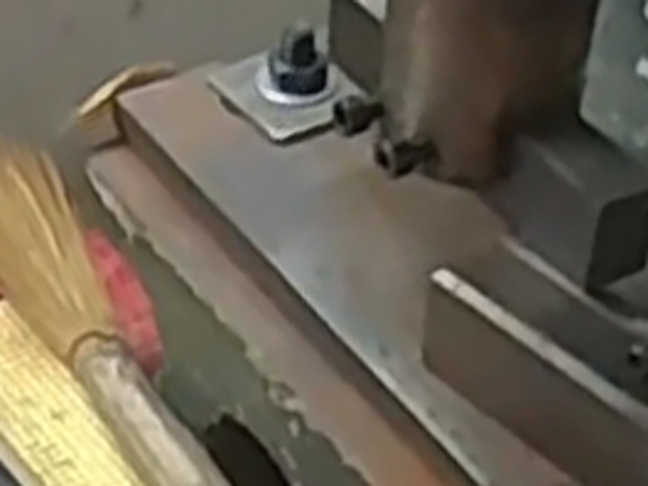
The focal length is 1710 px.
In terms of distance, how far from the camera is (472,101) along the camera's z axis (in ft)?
1.309

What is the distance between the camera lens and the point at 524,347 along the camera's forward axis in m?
0.380

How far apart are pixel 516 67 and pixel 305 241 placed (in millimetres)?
84

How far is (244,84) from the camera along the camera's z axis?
50.3 centimetres

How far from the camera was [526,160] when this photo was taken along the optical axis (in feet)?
1.329

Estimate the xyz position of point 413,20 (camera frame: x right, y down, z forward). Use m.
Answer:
(0.020, -0.051, 0.396)

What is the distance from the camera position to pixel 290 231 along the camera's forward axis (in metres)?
0.454

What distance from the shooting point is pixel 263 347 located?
0.436 m

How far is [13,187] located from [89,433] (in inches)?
4.24

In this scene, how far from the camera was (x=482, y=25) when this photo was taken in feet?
1.278

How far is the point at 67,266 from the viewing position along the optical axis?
0.543 meters

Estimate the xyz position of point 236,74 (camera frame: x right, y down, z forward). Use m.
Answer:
(-0.026, -0.049, 0.506)

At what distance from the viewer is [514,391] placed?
0.390 m

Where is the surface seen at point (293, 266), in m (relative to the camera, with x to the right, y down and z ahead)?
(-0.008, 0.006, 0.443)

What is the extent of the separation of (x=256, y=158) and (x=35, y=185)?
0.405 feet
